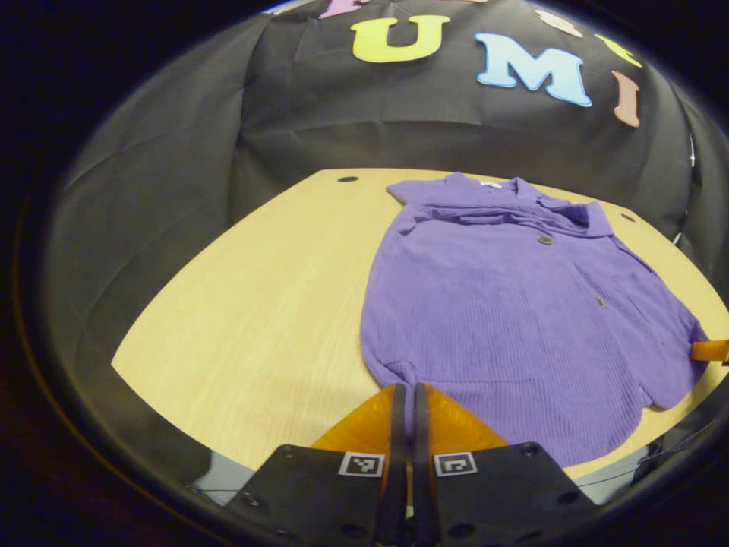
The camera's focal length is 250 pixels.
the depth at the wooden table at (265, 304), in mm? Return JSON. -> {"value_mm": 260}
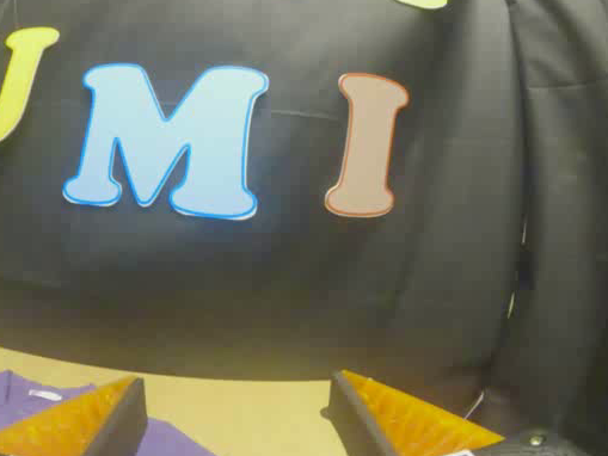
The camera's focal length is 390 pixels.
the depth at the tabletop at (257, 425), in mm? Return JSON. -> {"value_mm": 499}
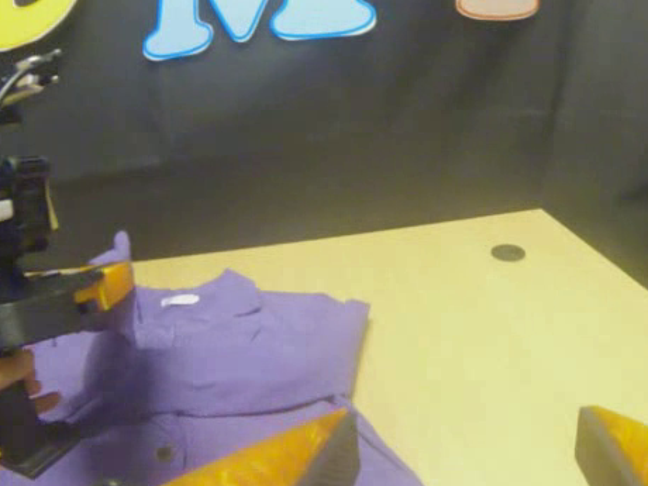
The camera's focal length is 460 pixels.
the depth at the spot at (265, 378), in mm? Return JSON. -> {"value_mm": 410}
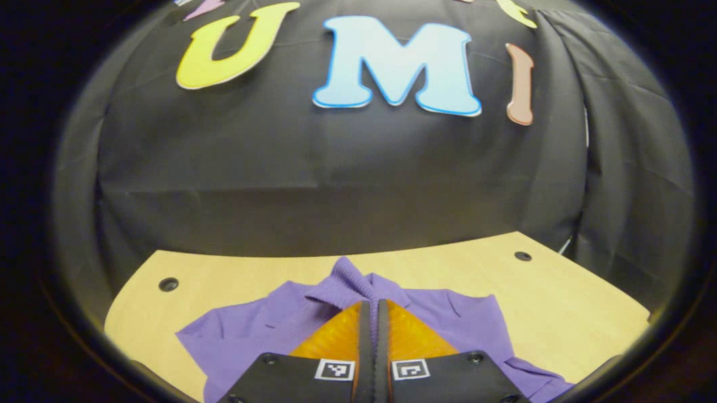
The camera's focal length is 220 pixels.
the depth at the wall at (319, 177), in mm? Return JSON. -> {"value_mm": 450}
